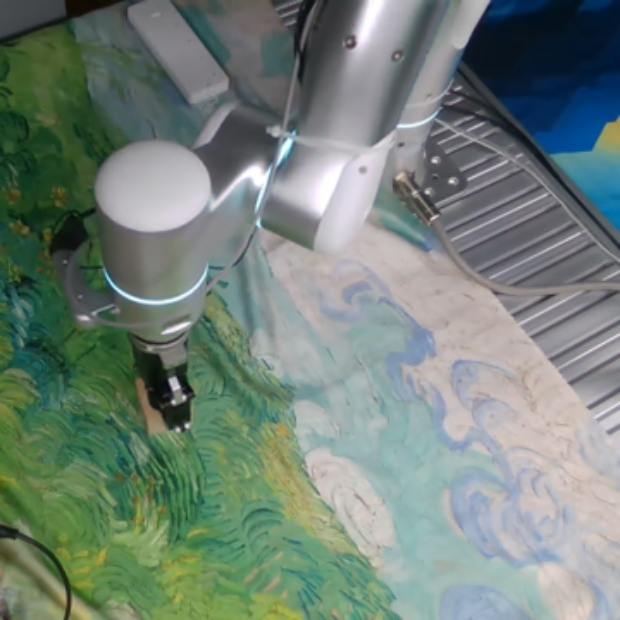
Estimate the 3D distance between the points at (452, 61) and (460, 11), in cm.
10.4
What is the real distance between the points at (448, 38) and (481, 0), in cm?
6.6
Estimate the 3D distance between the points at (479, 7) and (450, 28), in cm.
4.0
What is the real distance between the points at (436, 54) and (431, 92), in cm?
6.9
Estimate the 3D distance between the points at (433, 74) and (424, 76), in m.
0.011
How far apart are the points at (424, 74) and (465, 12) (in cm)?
11.1
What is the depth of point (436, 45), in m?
0.957
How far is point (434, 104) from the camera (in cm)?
106.3
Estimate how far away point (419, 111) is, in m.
1.057
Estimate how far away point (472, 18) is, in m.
0.908
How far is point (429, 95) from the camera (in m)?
1.035
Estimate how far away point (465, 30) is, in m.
0.933
